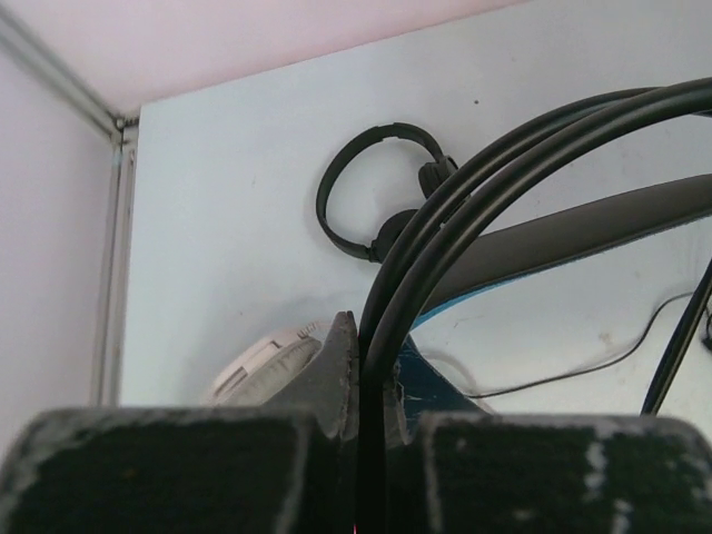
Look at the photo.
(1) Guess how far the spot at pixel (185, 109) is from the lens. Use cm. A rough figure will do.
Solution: 66 cm
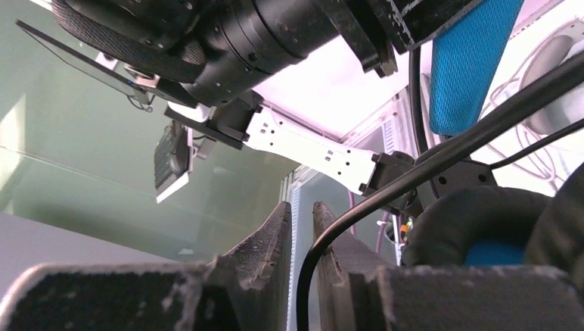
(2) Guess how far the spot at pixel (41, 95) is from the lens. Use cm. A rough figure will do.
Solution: 122 cm
